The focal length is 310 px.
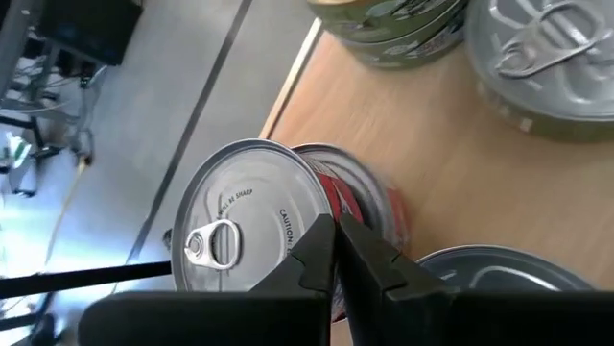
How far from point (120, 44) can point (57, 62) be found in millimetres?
680

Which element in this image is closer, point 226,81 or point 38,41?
point 226,81

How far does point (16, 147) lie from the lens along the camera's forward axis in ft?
8.36

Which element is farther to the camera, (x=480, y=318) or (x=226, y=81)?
(x=226, y=81)

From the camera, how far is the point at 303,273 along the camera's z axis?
0.213 feet

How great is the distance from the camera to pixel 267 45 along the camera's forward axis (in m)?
1.49

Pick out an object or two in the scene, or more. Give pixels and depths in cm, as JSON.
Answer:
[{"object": "red-sided can", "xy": [240, 231], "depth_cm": 12.3}]

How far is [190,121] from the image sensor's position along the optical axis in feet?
5.55

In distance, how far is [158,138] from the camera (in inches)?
71.77

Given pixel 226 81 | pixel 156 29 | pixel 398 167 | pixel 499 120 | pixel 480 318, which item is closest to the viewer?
pixel 480 318

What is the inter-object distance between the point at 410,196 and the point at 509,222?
4.4 centimetres

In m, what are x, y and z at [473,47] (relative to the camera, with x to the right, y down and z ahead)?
(0.065, -0.051, 0.122)

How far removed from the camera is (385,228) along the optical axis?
134 millimetres

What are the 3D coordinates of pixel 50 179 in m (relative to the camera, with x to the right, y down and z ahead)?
(-2.094, 0.022, 2.491)

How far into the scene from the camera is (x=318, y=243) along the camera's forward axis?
8.0 cm

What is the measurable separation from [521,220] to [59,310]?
9.150ft

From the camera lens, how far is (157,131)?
1.83 m

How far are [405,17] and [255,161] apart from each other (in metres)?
0.09
